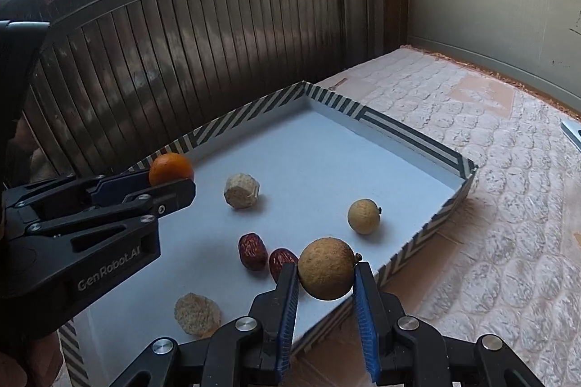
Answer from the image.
(1) Distance between the rough beige fruit seen at [326, 262] and the striped tray seen at [414, 144] please
(Unit: millimeters)
Solution: The distance is about 166 millimeters.
(2) Across, is the small brown fruit seen at [251, 249] bigger than 36 millimeters? (yes/no)
Solution: no
(3) To pick up the rough beige fruit seen at [326, 262], how wide is it across in millimeters?
Solution: About 24 millimeters across.
